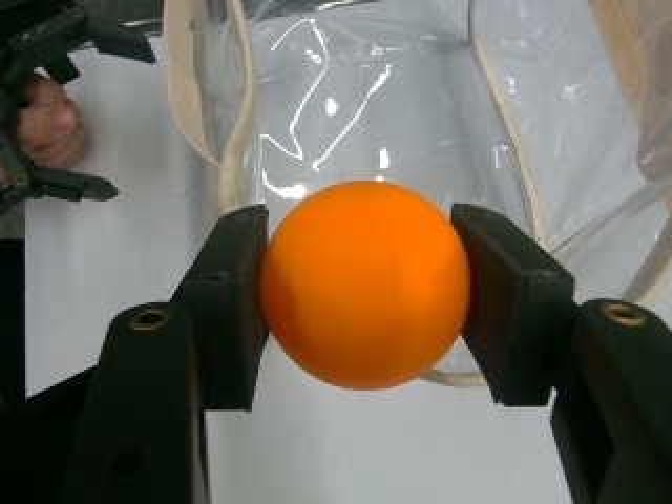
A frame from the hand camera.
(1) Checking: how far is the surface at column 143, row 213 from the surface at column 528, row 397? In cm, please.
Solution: 33.7 cm
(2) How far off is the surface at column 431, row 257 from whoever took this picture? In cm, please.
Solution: Close to 9.0 cm.
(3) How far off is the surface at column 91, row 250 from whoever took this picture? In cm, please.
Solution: Somewhere near 35.2 cm.
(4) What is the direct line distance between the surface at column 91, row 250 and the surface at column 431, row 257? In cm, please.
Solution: Best guess: 33.6 cm.
